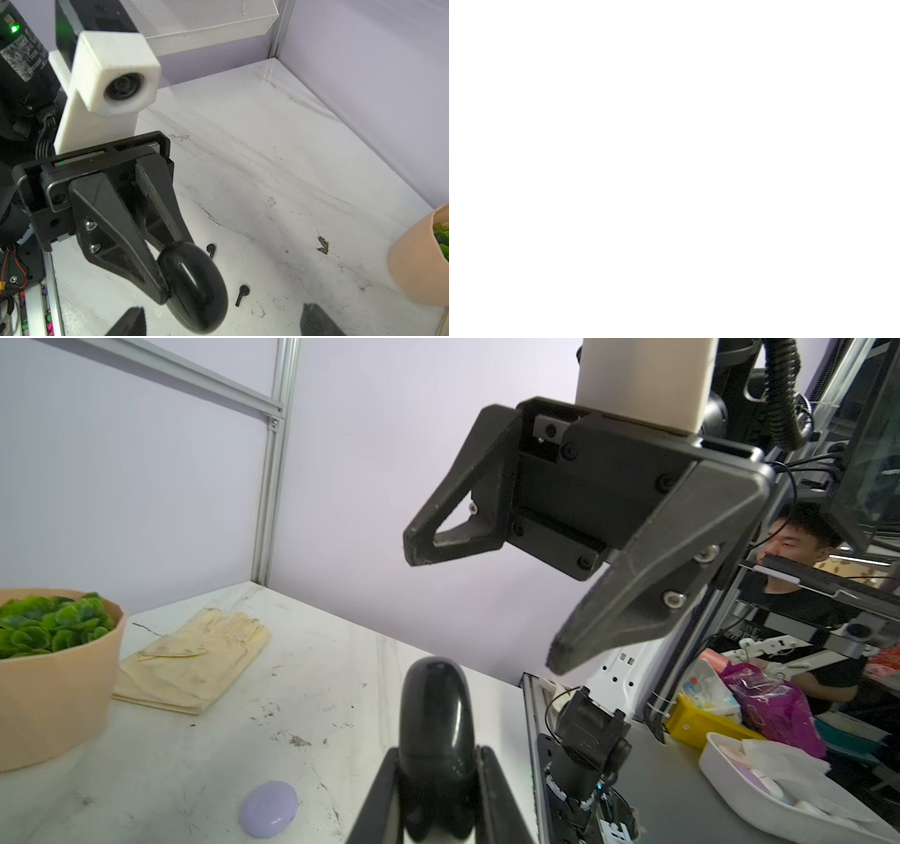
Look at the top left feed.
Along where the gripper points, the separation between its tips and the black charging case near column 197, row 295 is 2.1 cm.
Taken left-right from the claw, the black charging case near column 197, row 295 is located 1.0 cm left.
